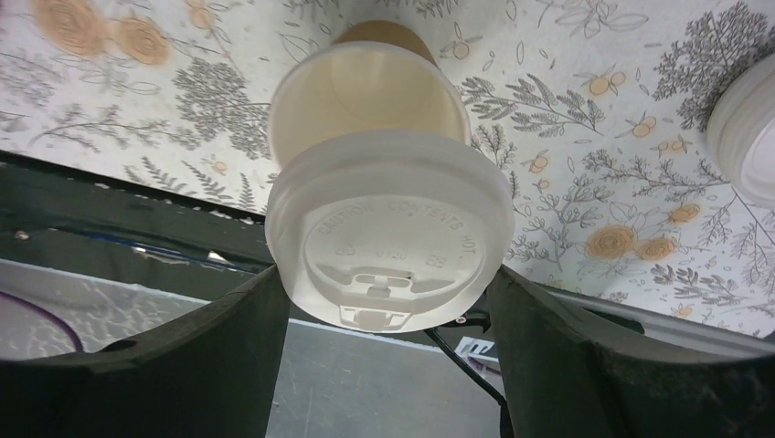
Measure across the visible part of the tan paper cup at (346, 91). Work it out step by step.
Real size: about 6.8 cm
Opposite edges: (272, 102), (445, 78)
Size in pixels = sqrt((445 - 272)^2 + (102 - 78)^2) = 175 px
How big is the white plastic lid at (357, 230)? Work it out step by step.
Real size: about 7.7 cm
Opposite edges: (266, 230), (513, 230)
Size in pixels = 513 - 266 = 247 px
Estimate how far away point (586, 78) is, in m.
0.240
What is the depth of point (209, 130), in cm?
27.3
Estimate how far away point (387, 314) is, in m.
0.143
